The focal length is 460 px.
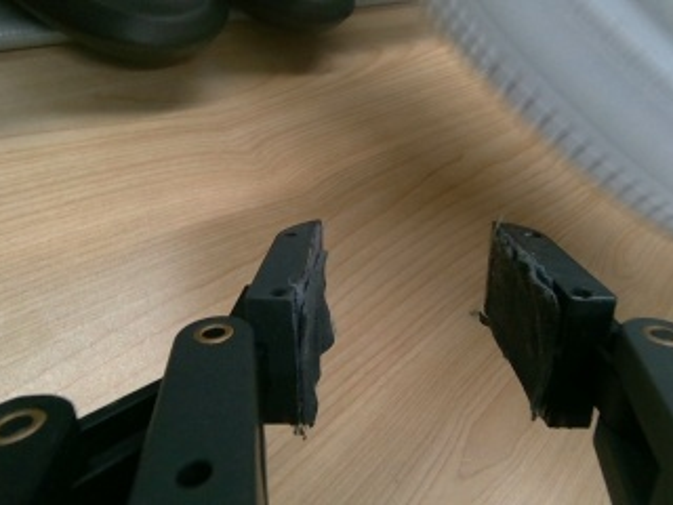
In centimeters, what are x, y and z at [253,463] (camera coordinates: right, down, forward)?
(-0.9, 2.3, 5.0)

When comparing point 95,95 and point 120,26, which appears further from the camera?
point 95,95

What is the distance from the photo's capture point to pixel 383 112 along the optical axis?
0.937 feet

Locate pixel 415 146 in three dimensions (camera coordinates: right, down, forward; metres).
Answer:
(0.050, -0.066, 0.284)

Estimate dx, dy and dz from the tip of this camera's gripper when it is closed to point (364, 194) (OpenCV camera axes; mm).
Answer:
(-1, -33, 135)

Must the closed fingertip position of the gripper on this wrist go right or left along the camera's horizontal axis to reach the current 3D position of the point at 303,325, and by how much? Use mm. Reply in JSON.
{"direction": "left", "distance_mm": 22}

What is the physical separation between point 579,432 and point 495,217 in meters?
0.131

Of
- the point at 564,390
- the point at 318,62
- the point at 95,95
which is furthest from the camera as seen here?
the point at 318,62

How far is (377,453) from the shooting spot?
183 millimetres

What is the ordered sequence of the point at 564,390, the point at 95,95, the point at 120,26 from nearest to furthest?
the point at 564,390 < the point at 120,26 < the point at 95,95

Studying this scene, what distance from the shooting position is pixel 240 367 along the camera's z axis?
2.55 inches

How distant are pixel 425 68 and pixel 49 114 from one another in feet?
0.794

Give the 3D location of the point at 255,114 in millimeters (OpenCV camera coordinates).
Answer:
(-42, -72, 240)

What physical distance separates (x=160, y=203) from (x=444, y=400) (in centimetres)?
15.2

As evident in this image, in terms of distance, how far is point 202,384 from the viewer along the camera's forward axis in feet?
0.202

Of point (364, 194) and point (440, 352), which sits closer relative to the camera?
point (440, 352)

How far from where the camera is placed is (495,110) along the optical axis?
0.346m

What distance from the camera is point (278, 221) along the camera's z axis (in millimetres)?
214

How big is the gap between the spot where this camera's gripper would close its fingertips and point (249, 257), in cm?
10.4

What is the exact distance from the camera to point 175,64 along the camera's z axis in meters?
0.233

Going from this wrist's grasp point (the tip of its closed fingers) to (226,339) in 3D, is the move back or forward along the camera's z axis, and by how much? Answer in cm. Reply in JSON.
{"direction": "back", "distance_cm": 4.0}

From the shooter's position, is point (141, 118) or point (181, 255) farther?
point (141, 118)

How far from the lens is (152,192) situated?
7.69 inches

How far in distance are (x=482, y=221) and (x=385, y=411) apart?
0.458 feet

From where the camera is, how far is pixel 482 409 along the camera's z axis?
214 mm

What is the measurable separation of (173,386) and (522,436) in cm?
20.3

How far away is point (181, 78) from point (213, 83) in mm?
15
